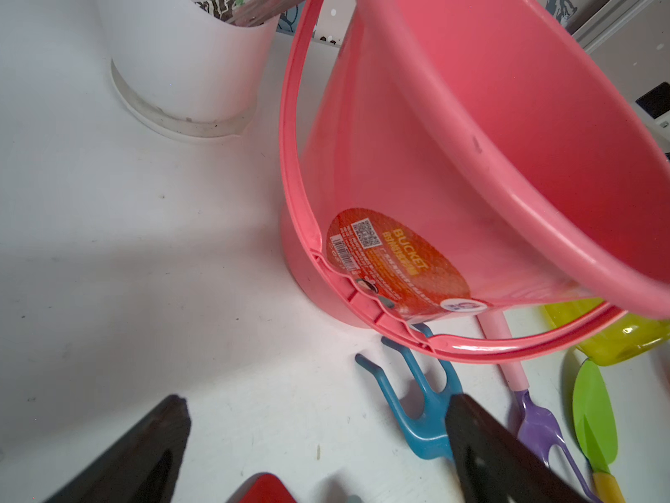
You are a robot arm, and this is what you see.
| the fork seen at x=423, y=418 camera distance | 222 millimetres |
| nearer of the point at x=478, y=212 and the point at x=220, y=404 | the point at x=478, y=212 |
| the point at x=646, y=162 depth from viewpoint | 176 millimetres |
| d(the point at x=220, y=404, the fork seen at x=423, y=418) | 149 millimetres |
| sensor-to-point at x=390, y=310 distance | 163 millimetres |
